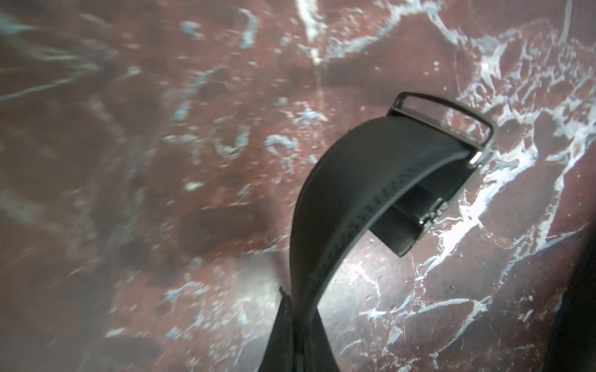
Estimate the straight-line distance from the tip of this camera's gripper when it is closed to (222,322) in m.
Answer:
0.054

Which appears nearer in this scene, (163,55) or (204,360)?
(163,55)

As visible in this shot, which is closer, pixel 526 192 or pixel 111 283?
pixel 111 283

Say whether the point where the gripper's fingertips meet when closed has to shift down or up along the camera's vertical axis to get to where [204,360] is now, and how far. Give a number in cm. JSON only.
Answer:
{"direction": "down", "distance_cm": 4.4}

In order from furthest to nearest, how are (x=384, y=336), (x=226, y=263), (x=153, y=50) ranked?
(x=384, y=336)
(x=226, y=263)
(x=153, y=50)

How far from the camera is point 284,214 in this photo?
11.7 centimetres

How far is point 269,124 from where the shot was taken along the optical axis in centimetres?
10.8

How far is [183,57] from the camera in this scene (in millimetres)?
96

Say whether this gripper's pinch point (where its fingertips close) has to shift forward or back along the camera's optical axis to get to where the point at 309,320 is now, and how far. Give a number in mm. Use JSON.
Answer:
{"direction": "back", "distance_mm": 24}

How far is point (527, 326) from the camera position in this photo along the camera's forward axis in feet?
0.576

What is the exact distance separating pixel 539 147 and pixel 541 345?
0.167 metres

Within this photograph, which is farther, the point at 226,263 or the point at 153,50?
the point at 226,263

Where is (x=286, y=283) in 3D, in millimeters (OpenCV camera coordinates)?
(-7, 54, 123)

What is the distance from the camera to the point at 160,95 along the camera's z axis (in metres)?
0.096

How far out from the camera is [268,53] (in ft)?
0.337

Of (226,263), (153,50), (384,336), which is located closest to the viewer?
(153,50)

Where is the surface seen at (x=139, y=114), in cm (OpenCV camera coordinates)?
(-7.3, -3.1, 9.6)

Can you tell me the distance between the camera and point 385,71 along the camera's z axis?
11.6 centimetres

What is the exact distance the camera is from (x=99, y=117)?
3.65 inches

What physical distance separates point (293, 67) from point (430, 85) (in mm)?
82

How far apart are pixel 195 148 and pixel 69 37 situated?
0.062 meters

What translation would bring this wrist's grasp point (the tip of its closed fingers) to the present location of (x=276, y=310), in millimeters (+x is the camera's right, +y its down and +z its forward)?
(-13, 19, 29)

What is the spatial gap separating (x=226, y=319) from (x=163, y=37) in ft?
0.451

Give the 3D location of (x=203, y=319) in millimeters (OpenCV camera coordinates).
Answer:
(-53, 70, 117)

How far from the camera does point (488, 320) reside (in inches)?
6.47

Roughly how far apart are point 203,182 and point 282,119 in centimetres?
5.0

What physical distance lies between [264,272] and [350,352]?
0.084 m
